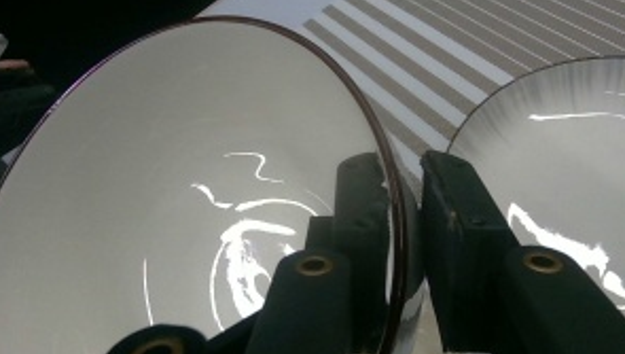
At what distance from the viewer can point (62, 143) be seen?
0.15 metres

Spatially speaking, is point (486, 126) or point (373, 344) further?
point (486, 126)

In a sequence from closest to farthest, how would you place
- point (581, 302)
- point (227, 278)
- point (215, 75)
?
point (581, 302) → point (215, 75) → point (227, 278)

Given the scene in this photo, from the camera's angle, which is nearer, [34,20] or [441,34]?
[441,34]

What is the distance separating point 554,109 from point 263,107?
0.21m

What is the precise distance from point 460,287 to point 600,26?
1.046 feet

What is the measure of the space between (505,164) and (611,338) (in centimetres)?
23.6

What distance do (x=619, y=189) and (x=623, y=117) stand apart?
4.6 centimetres

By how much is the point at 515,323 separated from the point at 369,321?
0.076 ft

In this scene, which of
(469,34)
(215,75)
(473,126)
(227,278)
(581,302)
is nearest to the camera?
(581,302)

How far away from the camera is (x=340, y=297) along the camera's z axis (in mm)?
63

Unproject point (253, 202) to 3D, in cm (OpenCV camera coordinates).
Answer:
(-2.2, 1.0, 18.0)

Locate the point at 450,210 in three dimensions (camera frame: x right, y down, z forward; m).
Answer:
(0.024, 0.006, 0.079)

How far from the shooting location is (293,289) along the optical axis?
0.07 meters

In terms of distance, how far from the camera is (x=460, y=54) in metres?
0.34

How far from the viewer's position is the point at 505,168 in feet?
0.89

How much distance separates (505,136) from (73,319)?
0.24 m

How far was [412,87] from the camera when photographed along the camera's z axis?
0.34 metres

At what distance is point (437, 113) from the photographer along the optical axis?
0.32m

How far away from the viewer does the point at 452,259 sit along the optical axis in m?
0.07

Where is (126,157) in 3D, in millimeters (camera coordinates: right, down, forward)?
(-65, -7, 168)

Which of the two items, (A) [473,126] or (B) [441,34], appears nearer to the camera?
(A) [473,126]

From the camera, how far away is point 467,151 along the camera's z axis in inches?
10.63
